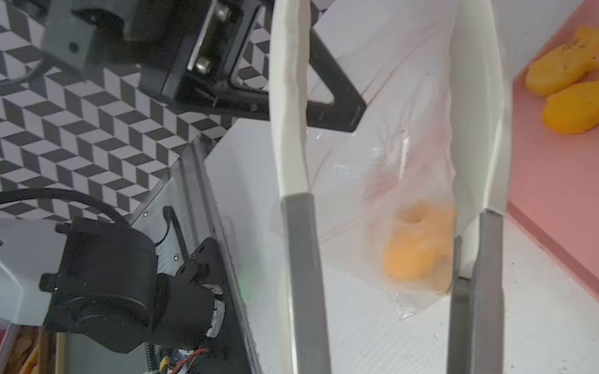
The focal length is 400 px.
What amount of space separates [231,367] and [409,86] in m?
0.289

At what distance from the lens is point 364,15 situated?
18.92 inches

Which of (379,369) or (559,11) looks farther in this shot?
(559,11)

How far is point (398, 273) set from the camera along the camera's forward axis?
0.287 meters

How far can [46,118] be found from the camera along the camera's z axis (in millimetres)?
589

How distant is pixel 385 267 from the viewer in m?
0.299

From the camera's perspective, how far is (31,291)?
1.007 ft

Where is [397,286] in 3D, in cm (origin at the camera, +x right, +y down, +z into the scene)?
(7.5, 7.0, 28.8)

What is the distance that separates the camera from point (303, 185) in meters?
0.084

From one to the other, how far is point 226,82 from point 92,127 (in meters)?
0.479

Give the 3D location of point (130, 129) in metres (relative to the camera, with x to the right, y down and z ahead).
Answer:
(-0.230, -0.072, 0.623)

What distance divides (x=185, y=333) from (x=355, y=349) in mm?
171

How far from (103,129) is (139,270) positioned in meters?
0.321

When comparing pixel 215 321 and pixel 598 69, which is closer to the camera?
pixel 598 69

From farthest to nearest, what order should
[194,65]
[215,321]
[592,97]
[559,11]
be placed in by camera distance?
[215,321]
[559,11]
[592,97]
[194,65]

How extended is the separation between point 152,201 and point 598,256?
1.871 ft

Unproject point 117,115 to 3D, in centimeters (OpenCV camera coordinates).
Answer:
(-24.1, -8.8, 60.9)

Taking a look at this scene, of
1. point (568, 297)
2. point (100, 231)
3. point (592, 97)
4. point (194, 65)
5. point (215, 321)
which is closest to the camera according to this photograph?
point (194, 65)

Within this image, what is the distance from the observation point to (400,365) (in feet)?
0.855

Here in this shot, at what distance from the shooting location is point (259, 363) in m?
0.348

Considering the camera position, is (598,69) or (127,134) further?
(127,134)

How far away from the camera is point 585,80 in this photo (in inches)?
9.93
